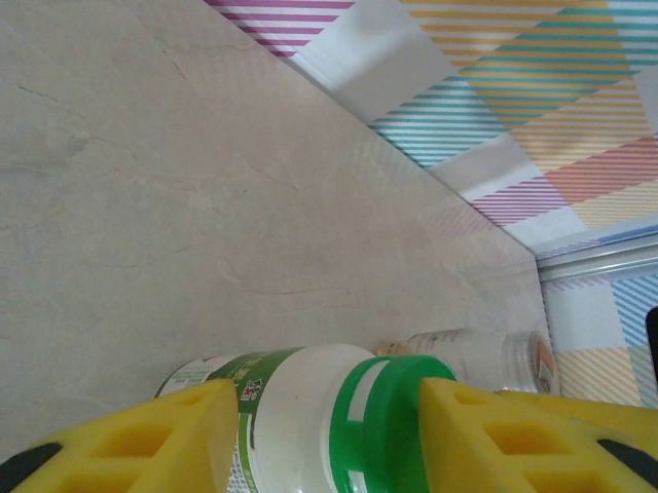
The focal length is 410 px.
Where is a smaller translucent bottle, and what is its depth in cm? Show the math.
Pixel: (469, 357)
Endpoints: (377, 352), (554, 363)
Size in the image = sqrt((554 - 377)^2 + (363 - 352)^2) = 177 px
Real size ≈ 10.0 cm
Depth = focal length * real size / size in the image = 410 * 10.0 / 177 = 23.2 cm
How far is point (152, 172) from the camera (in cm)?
17.8
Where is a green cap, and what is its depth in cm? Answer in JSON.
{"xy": [389, 416], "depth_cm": 8.5}
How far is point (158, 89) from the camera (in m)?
0.190
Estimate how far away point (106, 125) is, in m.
0.167
